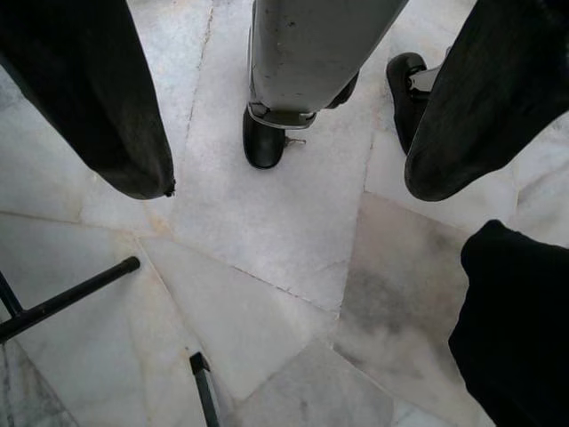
Prompt: Tell me if pixel (124, 316) is nearer to the camera than 20 cm. Format: JSON
Response: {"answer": false}

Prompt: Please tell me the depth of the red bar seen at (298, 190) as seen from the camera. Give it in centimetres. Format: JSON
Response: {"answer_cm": null}

Prompt: Locate the floor with one point. Format: JSON
Response: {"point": [268, 250]}

